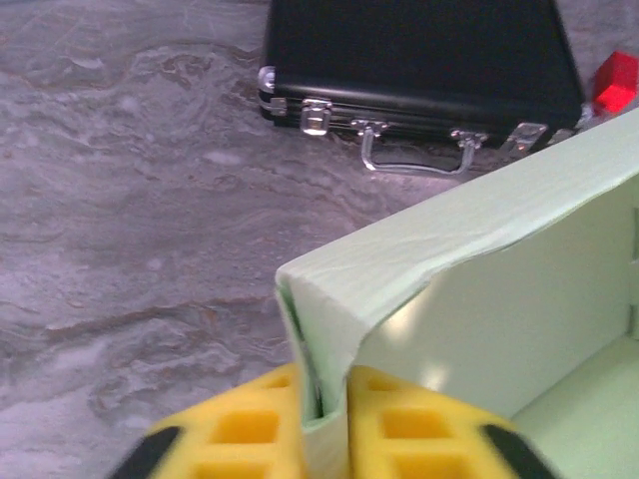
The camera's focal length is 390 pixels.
Operator: Relative to the paper box at x=491, y=294, is the camera's pointing error a leftward one?
Robot: Yes.
Operator: If I flick the black case at x=471, y=74 sideways toward whichever left-or-right border of the image is farthest, does it go left or right?
Robot: Left.
